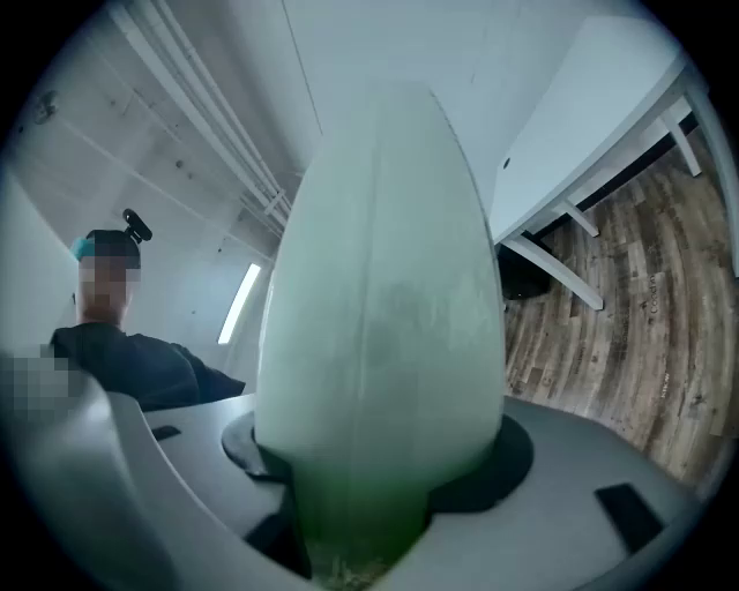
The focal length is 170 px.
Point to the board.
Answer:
(381, 348)

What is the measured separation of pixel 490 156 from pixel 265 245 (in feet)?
10.475

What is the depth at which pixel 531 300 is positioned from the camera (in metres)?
1.091

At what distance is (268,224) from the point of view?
2281 millimetres

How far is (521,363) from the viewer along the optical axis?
938 mm

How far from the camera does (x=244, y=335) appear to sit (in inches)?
106.83

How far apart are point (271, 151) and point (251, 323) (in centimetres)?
271.2

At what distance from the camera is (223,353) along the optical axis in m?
2.407

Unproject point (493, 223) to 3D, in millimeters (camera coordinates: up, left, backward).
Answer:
(301, -527, -626)

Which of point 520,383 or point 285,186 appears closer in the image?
point 520,383

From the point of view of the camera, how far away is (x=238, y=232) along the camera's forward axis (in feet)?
7.116

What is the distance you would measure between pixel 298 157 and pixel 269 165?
56.8 cm

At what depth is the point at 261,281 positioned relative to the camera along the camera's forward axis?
2853mm

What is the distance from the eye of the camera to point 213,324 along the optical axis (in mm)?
2186

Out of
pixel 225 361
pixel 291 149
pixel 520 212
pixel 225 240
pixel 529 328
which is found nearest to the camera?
pixel 520 212

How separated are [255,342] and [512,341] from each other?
3581mm

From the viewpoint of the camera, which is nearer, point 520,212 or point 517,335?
point 520,212

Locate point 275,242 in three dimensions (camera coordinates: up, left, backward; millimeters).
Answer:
(915, 1719, -2856)
